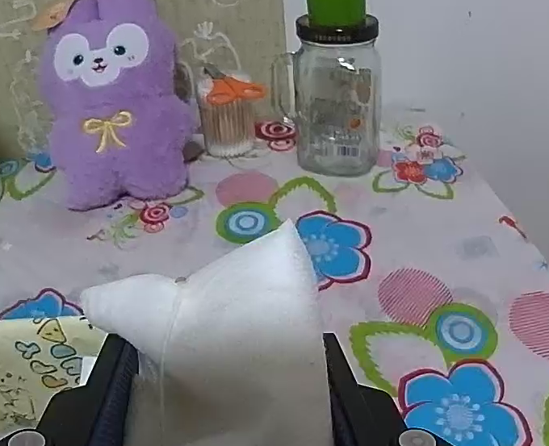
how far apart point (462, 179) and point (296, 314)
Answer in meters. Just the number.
0.40
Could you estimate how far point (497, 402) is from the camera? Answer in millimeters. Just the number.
257
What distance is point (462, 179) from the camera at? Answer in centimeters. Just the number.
45
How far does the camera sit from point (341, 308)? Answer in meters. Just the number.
0.33
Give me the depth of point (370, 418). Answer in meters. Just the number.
0.09
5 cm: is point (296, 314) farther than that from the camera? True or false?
True
